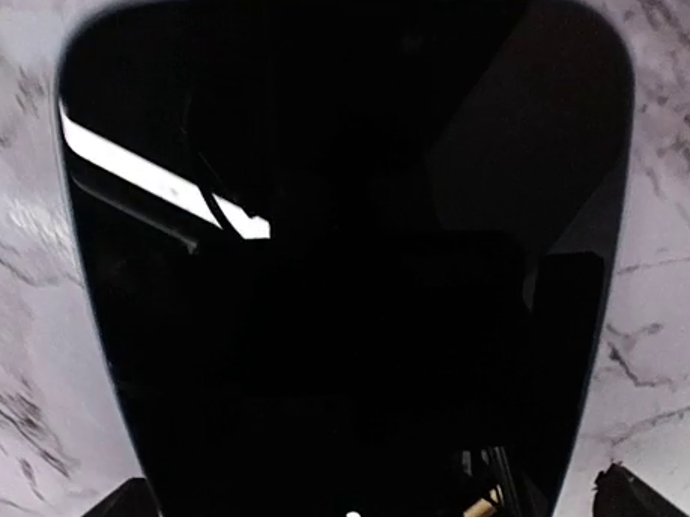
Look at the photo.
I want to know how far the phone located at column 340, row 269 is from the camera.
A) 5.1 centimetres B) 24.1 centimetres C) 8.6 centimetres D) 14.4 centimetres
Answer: C
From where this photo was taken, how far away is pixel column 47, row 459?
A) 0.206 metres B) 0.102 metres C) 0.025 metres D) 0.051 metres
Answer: B
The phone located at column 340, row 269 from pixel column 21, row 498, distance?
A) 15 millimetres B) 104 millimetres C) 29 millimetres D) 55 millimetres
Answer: B
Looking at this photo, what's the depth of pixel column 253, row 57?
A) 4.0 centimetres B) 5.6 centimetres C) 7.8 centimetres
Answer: C
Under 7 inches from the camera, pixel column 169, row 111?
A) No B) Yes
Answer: B
